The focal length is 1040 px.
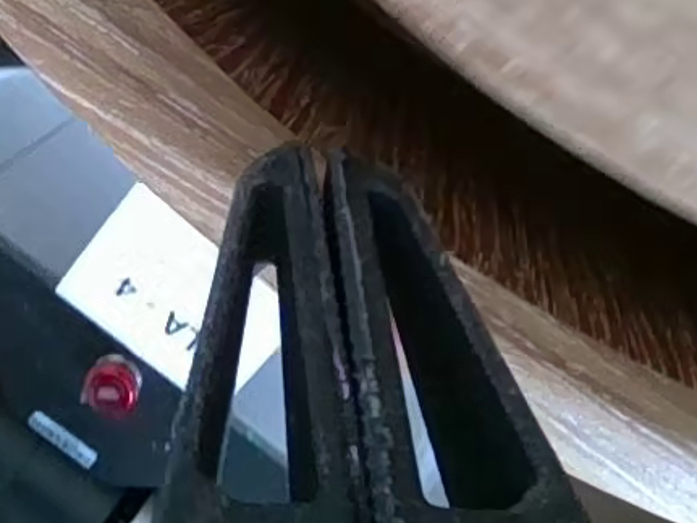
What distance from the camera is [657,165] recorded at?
128mm

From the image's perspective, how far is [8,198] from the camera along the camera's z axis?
0.493m

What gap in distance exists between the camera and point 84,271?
50.3cm

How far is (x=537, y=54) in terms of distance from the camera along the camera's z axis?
123 mm

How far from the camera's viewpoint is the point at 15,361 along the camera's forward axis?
1.749 ft

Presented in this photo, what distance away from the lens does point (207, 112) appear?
0.131m

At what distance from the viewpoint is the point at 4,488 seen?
2.032 ft

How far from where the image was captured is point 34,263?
0.506 m
